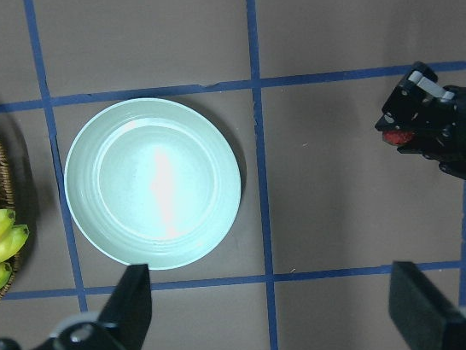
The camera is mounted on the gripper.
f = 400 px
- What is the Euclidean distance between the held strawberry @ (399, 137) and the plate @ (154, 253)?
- My estimate is 30.1 centimeters.
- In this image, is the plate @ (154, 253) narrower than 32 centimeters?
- Yes.
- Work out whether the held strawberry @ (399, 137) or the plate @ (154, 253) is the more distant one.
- I think the plate.
